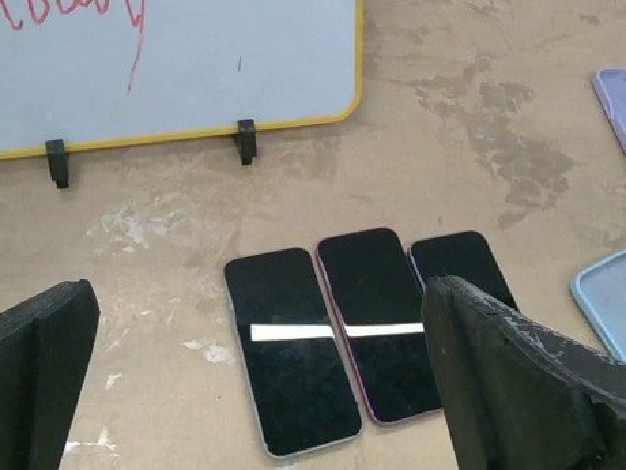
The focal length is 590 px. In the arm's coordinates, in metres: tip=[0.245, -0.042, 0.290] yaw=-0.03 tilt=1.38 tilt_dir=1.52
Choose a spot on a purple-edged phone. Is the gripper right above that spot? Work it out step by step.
Purple-edged phone: at (374, 293)
Where the gripper would land: (232, 449)
Gap right in the image ≈ 0.102 m
Gap up in the image ≈ 0.112 m
Image right, in the arm's axes = (cos(yaw), sin(yaw)) = (cos(-0.03), sin(-0.03)) = (1.000, -0.030)
Image up, in the arm's axes = (-sin(yaw), cos(yaw)) = (0.030, 1.000)
Move = gap right × image right + gap up × image up = 0.102 × (1.000, -0.030) + 0.112 × (0.030, 1.000) = (0.105, 0.109) m
New position = tip + move = (0.245, -0.042) + (0.105, 0.109) = (0.350, 0.067) m
Distance to move = √(0.105² + 0.109²) = 0.151 m
Lined up (within 0.02 m)? 0.151 ≥ 0.02, so no
